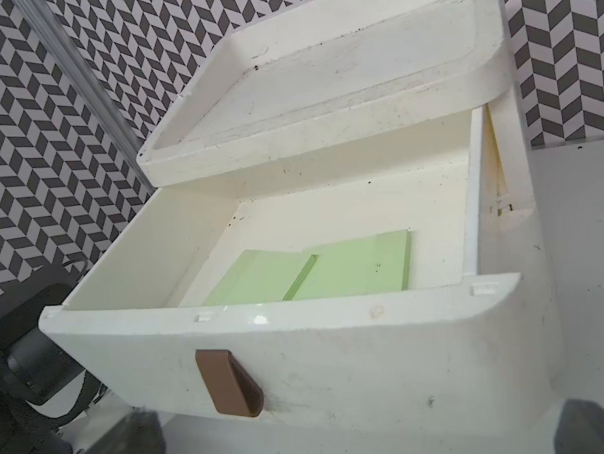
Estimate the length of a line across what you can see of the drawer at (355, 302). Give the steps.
True size ≈ 27.5 cm
Opposite edges: (96, 376), (544, 249)
Apparent size = sqrt((544 - 96)^2 + (376 - 249)^2) = 466 px
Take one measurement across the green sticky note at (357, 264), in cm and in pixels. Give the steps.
True size ≈ 6.4 cm
Opposite edges: (310, 270), (409, 259)
Apparent size = sqrt((409 - 310)^2 + (270 - 259)^2) = 100 px
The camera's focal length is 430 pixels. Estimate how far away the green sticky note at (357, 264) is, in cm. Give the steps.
Distance from the camera = focal length * true size / apparent size = 430 * 6.4 / 100 = 27.5 cm
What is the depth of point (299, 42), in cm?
43.3
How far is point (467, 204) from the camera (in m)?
0.180
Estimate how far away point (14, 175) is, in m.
0.711
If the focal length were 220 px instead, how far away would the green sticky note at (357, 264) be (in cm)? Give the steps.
Distance from the camera = focal length * true size / apparent size = 220 * 6.4 / 100 = 14.1 cm
